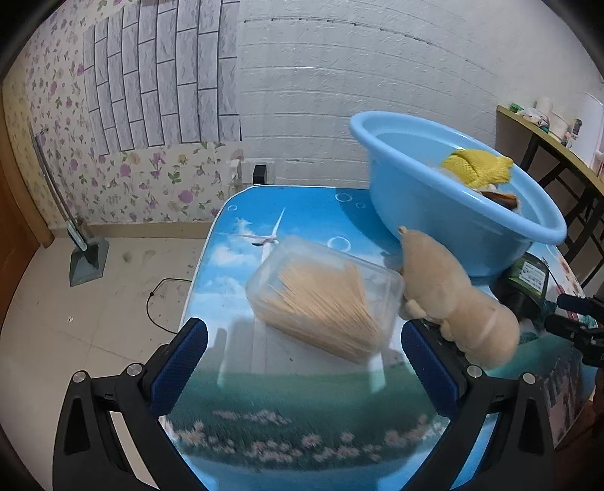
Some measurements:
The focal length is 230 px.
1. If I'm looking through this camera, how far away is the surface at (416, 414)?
Approximately 106 millimeters.
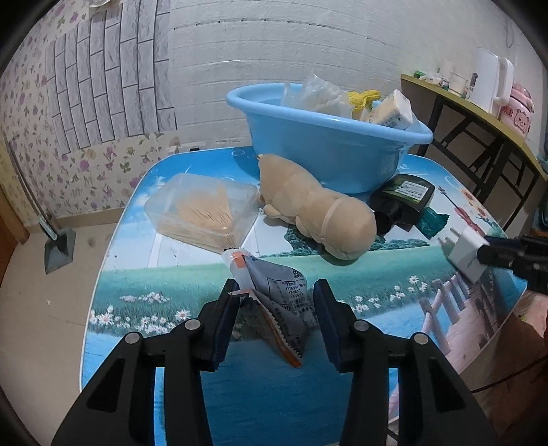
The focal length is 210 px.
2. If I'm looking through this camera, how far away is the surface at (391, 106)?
Approximately 135 millimeters.
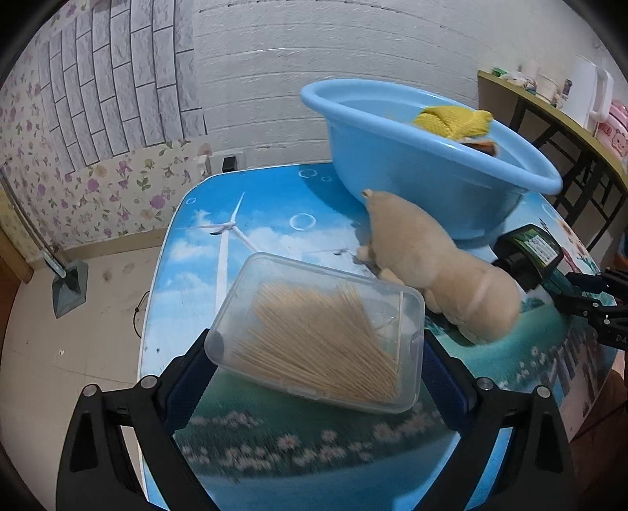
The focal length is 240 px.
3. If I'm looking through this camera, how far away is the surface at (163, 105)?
Approximately 487 millimeters.
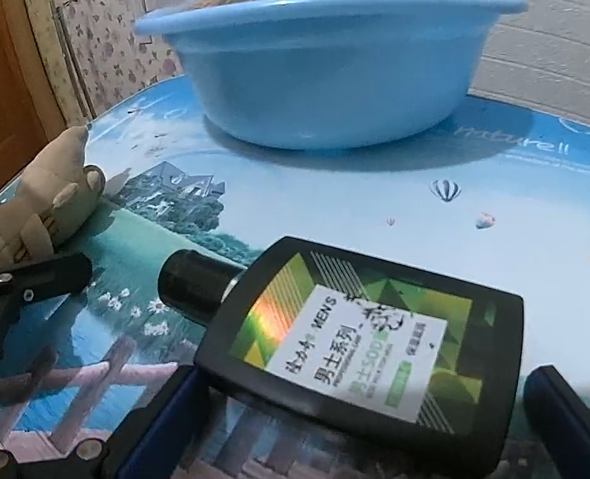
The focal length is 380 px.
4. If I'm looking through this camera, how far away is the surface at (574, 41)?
Approximately 485 millimeters.
